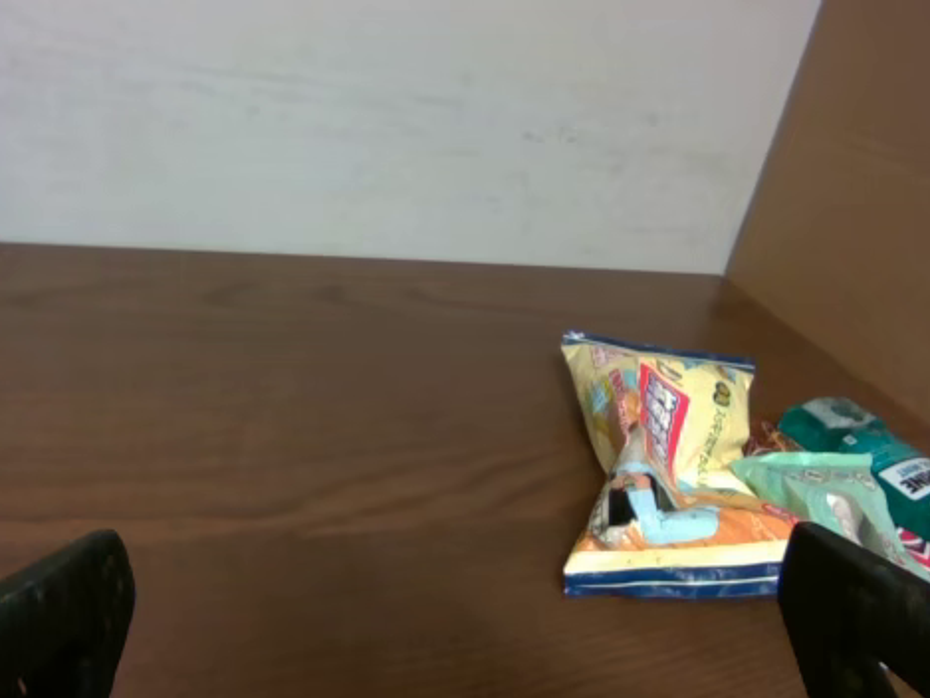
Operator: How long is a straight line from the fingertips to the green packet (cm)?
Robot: 32.6 cm
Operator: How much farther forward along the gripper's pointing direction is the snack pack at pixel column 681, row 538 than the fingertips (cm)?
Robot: 16.6 cm
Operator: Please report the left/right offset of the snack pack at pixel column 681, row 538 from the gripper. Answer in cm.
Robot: right 10.9 cm
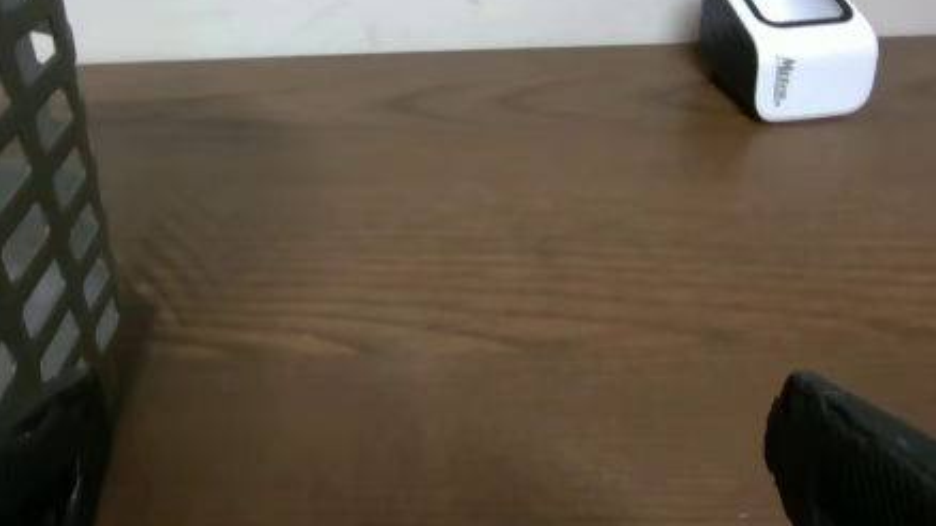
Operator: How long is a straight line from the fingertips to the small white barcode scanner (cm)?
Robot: 44.2 cm
